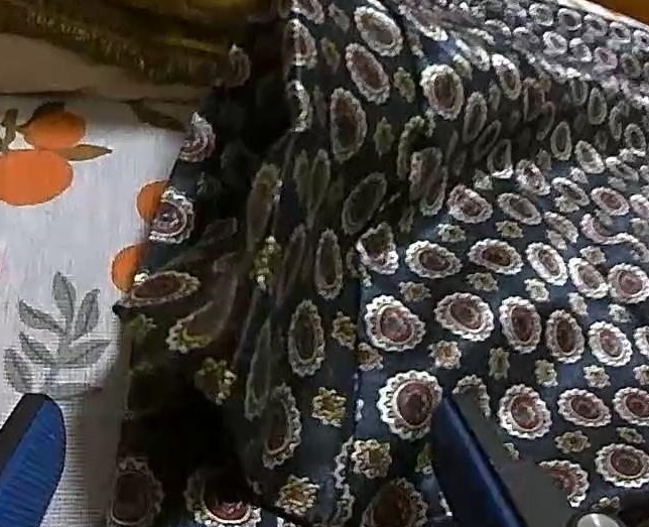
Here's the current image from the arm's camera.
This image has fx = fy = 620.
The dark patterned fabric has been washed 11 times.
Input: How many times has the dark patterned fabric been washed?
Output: The dark patterned fabric has been washed 11 times.
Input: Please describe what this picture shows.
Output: The picture shows a shiny dark fabric with rows of pale-edged medallions lying beside a white surface printed with orange fruits and grey leaves, with two blue and black gripper fingers at the lower edge.
Input: From this vantage point, how far off is the point seen at column 20, row 299 in centimeters? A rough figure will do. Leave out the unit.
Output: 13
Input: What distance separates the point seen at column 20, row 299 from the surface at column 217, row 74 in centimeters? A rough figure will do. Leave out the unit.
Output: 8
Input: Could you estimate how much farther the surface at column 561, row 432 is from the camera than the surface at column 310, row 485 in centimeters? A rough figure will do. Leave out the unit.
Output: 3
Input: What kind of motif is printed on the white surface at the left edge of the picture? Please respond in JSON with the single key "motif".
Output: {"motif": "orange fruits and grey leaves"}
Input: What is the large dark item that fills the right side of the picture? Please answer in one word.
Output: Fabric
